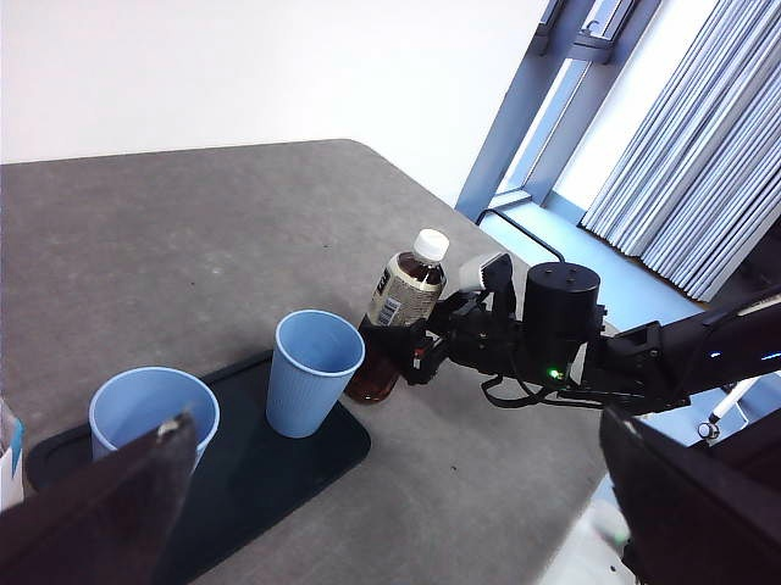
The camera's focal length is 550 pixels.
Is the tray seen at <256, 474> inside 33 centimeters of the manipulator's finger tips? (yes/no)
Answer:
No
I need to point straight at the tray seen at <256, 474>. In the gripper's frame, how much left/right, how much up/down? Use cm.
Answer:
13 to the left, 26 down
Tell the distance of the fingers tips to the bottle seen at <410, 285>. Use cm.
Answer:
41
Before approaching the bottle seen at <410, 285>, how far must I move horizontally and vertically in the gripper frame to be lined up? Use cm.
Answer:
1 to the right, 11 down
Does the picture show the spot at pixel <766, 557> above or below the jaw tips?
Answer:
Below
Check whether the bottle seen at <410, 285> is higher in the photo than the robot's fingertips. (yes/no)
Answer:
Yes
